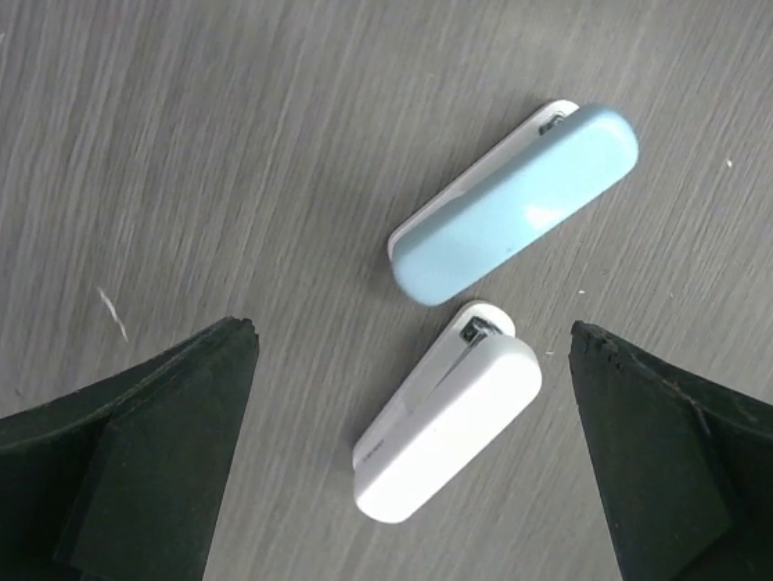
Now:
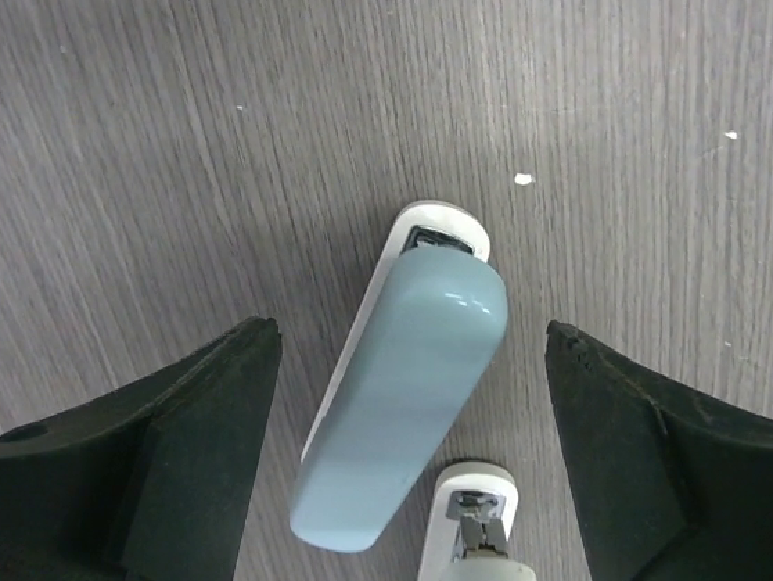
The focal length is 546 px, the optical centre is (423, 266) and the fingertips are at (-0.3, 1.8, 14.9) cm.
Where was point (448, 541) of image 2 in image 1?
[453, 358]
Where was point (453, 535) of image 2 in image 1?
[460, 352]
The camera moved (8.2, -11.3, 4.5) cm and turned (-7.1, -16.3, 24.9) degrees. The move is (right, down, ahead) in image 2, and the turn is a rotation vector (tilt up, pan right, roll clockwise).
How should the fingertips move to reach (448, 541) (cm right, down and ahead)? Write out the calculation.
In image 1: (453, 358)
Lens distortion: small
Corrected for the turn = (453, 358) rotated by (7.1, 16.3, -24.9) degrees = (634, 238)
Parallax in y = 238 - 541 = -303 px
Pixels from centre = 238 - 266 = -28 px
Depth = (focal length * move down - pixels from centre * move ahead) / parallax = (546 * (-11.3) - (-28) * 4.5) / (-303) = (-6169.8 - (-126)) / (-303) = -6043.8 / (-303) = 19.9 cm
Right of the camera = (x - centre x) * depth / focal length = (448 - 423) * 19.9 / 546 = 0.9 cm
Down from the camera = (y - centre y) * depth / focal length = (541 - 266) * 19.9 / 546 = 10.0 cm
From the fingertips = (right, down, depth) - fingertips = (0.9, 10.0, 19.9) - (-0.3, 1.8, 14.9) = (1.2, 8.2, 5.0) cm
Between the fingers? no
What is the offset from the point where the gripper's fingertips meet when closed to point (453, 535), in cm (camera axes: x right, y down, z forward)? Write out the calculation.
In image 1: (460, 352)
Lens distortion: small
Corrected for the turn = (460, 352) rotated by (7.1, 16.3, -24.9) degrees = (638, 229)
Parallax in y = 229 - 535 = -306 px
Pixels from centre = 229 - 266 = -37 px
Depth = (focal length * move down - pixels from centre * move ahead) / parallax = (546 * (-11.3) - (-37) * 4.5) / (-306) = (-6169.8 - (-166.5)) / (-306) = -6003.3 / (-306) = 19.6 cm
Right of the camera = (x - centre x) * depth / focal length = (453 - 423) * 19.6 / 546 = 1.1 cm
Down from the camera = (y - centre y) * depth / focal length = (535 - 266) * 19.6 / 546 = 9.7 cm
From the fingertips = (right, down, depth) - fingertips = (1.1, 9.7, 19.6) - (-0.3, 1.8, 14.9) = (1.4, 7.9, 4.7) cm
Between the fingers? no
